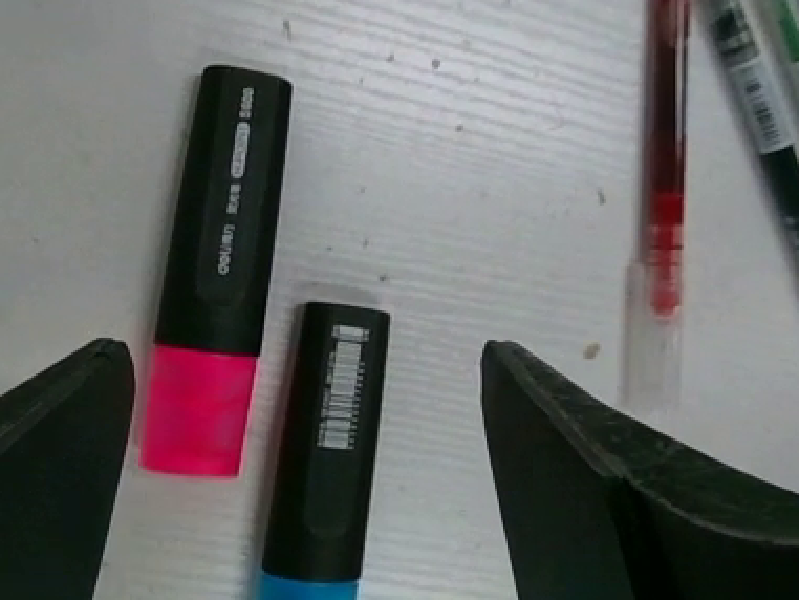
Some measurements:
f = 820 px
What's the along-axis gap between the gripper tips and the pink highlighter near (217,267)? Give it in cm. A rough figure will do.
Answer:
5 cm.
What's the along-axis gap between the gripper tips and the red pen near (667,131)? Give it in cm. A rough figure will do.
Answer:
11 cm.
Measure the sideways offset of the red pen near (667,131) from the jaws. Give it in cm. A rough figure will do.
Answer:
Right: 11 cm.
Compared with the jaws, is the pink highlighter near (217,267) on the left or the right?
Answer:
Left.
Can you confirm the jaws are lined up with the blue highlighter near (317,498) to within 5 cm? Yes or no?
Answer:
No.
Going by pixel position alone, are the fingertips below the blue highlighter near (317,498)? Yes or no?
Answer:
No.
